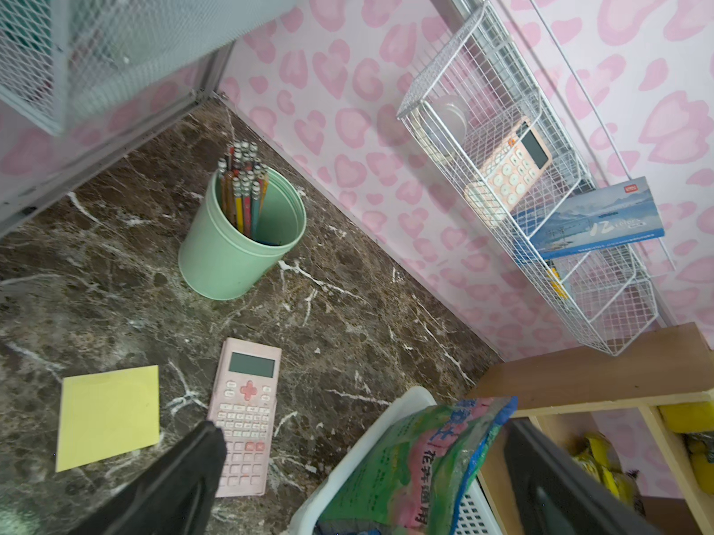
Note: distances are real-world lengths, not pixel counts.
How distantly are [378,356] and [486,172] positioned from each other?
1.133 feet

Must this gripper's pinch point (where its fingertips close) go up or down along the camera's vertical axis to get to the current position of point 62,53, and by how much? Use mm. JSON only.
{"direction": "up", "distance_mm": 142}

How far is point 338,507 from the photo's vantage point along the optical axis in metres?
0.327

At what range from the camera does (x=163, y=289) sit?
0.379 m

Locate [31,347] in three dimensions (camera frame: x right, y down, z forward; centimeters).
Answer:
(-30.9, 7.1, 29.2)

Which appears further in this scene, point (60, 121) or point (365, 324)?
point (365, 324)

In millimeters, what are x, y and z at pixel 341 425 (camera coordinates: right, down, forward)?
(-23, 227, 460)

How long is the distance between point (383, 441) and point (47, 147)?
51.8 cm

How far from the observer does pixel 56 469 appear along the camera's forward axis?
0.895 feet

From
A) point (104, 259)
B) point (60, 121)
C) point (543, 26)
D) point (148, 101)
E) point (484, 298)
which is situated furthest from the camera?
point (484, 298)

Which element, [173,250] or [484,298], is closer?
[173,250]

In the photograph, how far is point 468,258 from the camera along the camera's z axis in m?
0.694

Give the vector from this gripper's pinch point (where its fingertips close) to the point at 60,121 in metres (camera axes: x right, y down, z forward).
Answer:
(-0.164, -0.125, 0.073)

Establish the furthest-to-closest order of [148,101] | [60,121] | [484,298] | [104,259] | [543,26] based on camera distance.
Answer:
[484,298], [148,101], [543,26], [104,259], [60,121]

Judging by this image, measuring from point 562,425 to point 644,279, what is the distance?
303 millimetres

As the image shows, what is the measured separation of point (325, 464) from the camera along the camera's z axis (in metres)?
0.423

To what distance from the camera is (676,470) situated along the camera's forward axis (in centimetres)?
37.1

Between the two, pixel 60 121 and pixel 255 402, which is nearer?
pixel 60 121

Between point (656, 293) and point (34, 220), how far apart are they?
39.49 inches

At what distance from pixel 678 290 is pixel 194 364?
0.896 meters

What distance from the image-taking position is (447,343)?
70.9 centimetres

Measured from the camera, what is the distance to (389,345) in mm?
588

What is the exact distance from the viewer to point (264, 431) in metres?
0.375

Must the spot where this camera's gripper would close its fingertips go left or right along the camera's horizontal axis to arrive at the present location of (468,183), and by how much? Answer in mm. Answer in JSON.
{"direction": "right", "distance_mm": 156}

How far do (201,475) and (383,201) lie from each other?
1.956ft

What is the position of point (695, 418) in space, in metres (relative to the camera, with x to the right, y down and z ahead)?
(0.455, 0.190, 0.389)

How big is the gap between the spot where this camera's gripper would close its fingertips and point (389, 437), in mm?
300
